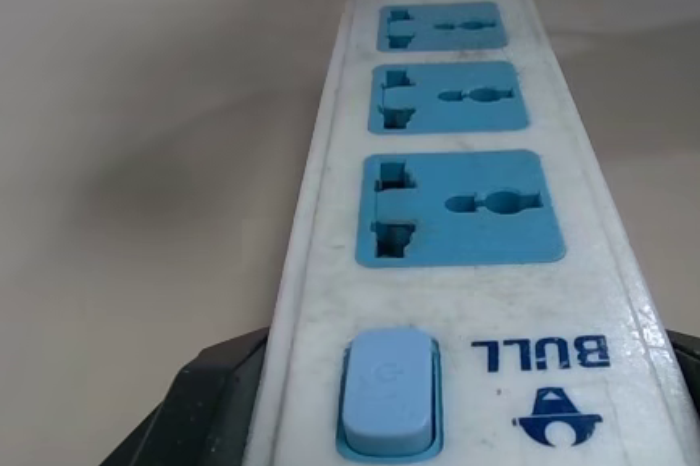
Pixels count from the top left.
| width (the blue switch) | 11 mm |
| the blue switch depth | 77 mm |
